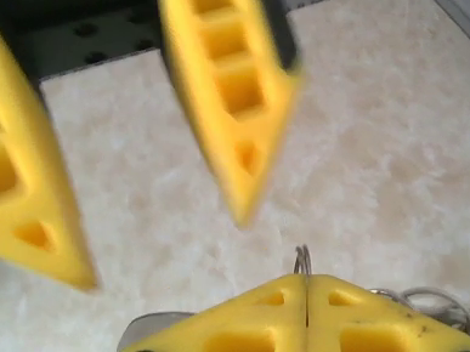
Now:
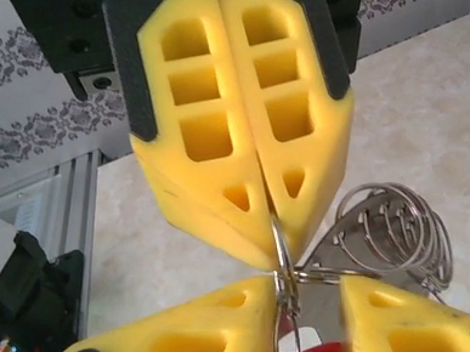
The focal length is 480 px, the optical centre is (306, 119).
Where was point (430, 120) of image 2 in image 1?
[342, 89]
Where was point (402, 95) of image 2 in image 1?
[318, 58]
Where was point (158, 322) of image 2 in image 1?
on the gripper
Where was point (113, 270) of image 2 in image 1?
hidden
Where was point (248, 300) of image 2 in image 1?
on the gripper
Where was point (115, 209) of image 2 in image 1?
hidden
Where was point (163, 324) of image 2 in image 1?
on the gripper
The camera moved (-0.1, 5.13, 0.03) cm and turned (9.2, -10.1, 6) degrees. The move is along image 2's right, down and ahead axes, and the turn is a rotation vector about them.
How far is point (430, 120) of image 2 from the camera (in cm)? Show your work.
Same point in image 1: (342, 89)
Lens distortion: small
With the camera's turn undone = (342, 89) rotated by (-9.2, 10.1, -6) degrees = (430, 158)
Parallax in y = 158 - 120 = 38 px
Pixels from centre = 158 - 119 = 39 px
Depth = (focal length · move down - pixels from centre · move ahead) / parallax = (480 · 5.13 - 39 · 0.03) / 38 = (2462.4 - 1.17) / 38 = 2461.23 / 38 = 64.8 cm
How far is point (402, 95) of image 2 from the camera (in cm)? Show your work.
Same point in image 1: (318, 58)
Lens distortion: small
With the camera's turn undone = (318, 58) rotated by (-9.2, 10.1, -6) degrees = (401, 130)
Parallax in y = 130 - 95 = 35 px
Pixels from centre = 130 - 119 = 11 px
Depth = (focal length · move down - pixels from centre · move ahead) / parallax = (480 · 5.13 - 11 · 0.03) / 35 = (2462.4 - 0.33) / 35 = 2462.07 / 35 = 70.3 cm
